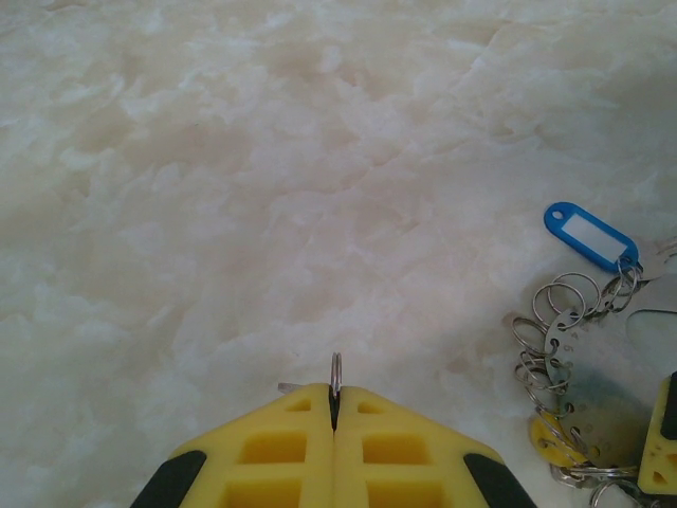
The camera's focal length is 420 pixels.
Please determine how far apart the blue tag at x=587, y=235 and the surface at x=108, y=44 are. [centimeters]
33.6
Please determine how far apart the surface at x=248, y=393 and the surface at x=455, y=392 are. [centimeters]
9.5
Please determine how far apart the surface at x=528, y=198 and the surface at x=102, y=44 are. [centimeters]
30.7
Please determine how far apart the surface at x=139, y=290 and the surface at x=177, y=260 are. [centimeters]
2.4
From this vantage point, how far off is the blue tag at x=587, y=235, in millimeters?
215
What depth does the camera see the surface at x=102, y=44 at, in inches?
11.7
